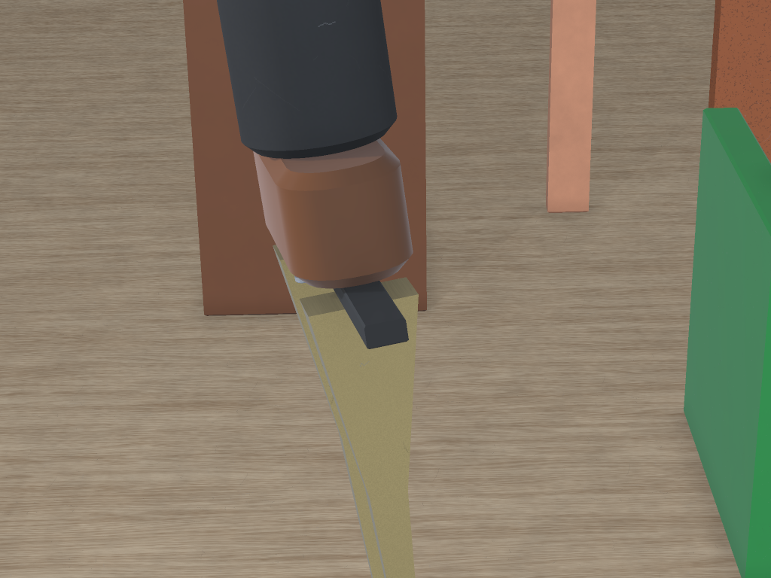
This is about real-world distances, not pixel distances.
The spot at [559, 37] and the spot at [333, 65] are 2.93m apart.
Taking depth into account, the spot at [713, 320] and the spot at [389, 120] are 2.09m apart.
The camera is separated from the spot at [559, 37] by 3.32m.
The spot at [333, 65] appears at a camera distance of 0.44m.
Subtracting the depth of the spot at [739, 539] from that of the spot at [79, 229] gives 1.10m.
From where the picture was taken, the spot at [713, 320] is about 2.49m away.
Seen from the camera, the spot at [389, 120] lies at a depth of 0.45m.
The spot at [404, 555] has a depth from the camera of 0.48m.
